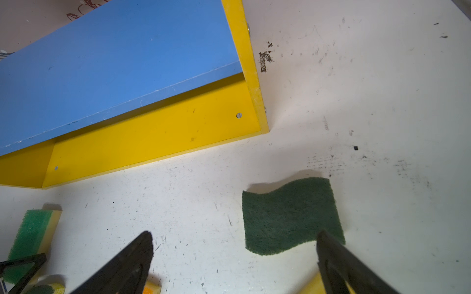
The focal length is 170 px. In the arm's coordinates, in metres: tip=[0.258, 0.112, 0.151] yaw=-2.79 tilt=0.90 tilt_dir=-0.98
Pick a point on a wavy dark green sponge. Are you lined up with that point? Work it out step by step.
Wavy dark green sponge: pixel (290, 216)
Spot straight below the gripper: (262, 227)
Gap right in the image ≈ 0.034 m
Gap up in the image ≈ 0.012 m
Image right, in the arm's axes = (cos(yaw), sin(yaw)) = (cos(-2.79), sin(-2.79)) = (-0.939, -0.344)
Image up, in the arm's axes = (-sin(yaw), cos(yaw)) = (0.344, -0.939)
Move = gap right * image right + gap up * image up = 0.034 * (-0.939, -0.344) + 0.012 * (0.344, -0.939) = (-0.028, -0.023) m
Goal = tip + move = (0.258, 0.112) + (-0.028, -0.023) = (0.230, 0.089) m
Length of the move = sqrt((-0.028)^2 + (-0.023)^2) = 0.036 m
Lined up (within 0.02 m)? 0.036 >= 0.02, so no
